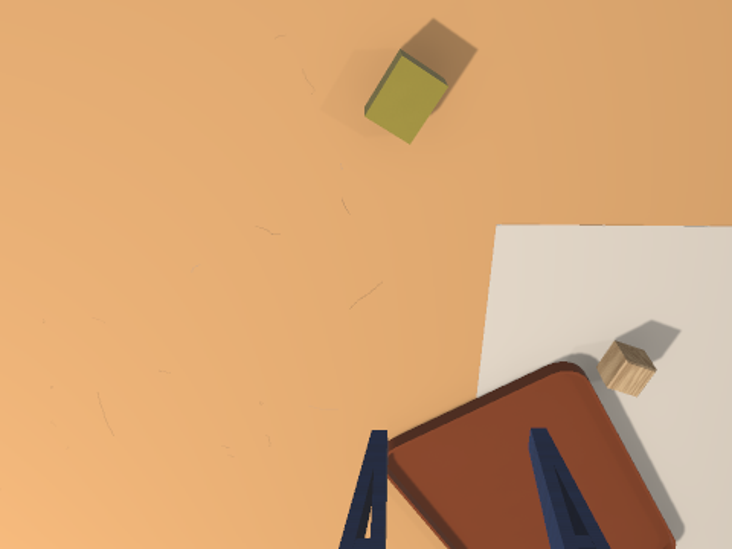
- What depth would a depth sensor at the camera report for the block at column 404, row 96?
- approximately 32.6 cm
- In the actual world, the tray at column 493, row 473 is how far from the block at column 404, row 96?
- approximately 30.3 cm
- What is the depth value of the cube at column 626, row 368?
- approximately 40.6 cm
